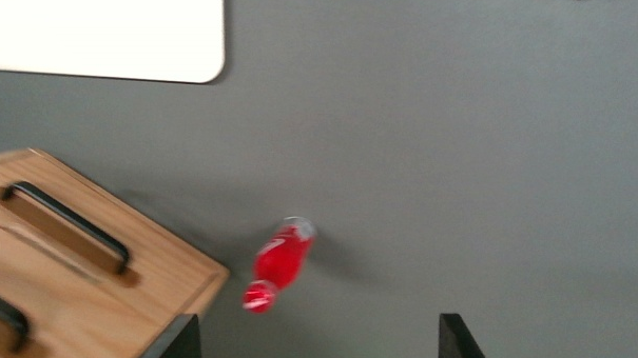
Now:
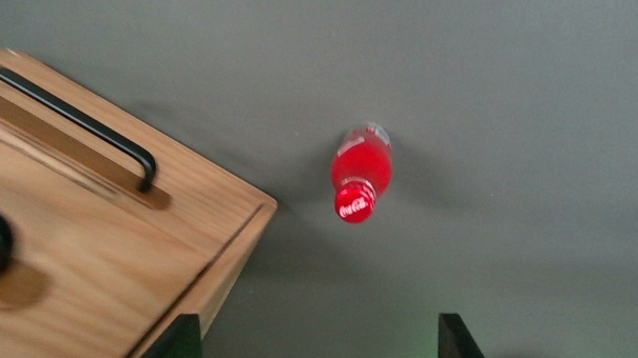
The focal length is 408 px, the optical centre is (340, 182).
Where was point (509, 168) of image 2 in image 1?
[406, 257]
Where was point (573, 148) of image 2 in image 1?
[453, 245]
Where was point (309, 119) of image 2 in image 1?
[254, 211]
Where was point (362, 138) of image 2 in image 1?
[282, 239]
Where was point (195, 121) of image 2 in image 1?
[168, 207]
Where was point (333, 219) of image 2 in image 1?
hidden
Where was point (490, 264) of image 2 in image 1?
[394, 328]
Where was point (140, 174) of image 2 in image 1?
[119, 258]
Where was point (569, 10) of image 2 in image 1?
[445, 147]
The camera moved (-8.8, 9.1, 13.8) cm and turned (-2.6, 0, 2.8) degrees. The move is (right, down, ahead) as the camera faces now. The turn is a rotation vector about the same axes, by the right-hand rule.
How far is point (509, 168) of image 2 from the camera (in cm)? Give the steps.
In image 1: (406, 257)
Lens distortion: small
With the camera's turn undone = (406, 257) rotated by (2.6, 0, -2.8) degrees = (409, 235)
Disparity in x = 409 − 509 = -100 px
Pixels from centre = 409 − 340 = 69 px
Depth = (focal length × move right − pixels from centre × move ahead) ÷ disparity = (408 × (-8.8) − 69 × 13.8) ÷ (-100) = (-3590.4 − 952.2) ÷ (-100) = -4542.6 ÷ (-100) = 45.4 cm
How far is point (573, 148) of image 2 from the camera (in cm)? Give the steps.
In image 1: (453, 245)
Lens distortion: small
With the camera's turn undone = (453, 245) rotated by (2.6, 0, -2.8) degrees = (455, 221)
Disparity in x = 455 − 573 = -118 px
Pixels from centre = 455 − 340 = 115 px
Depth = (focal length × move right − pixels from centre × move ahead) ÷ disparity = (408 × (-8.8) − 115 × 13.8) ÷ (-118) = (-3590.4 − 1587) ÷ (-118) = -5177.4 ÷ (-118) = 43.9 cm
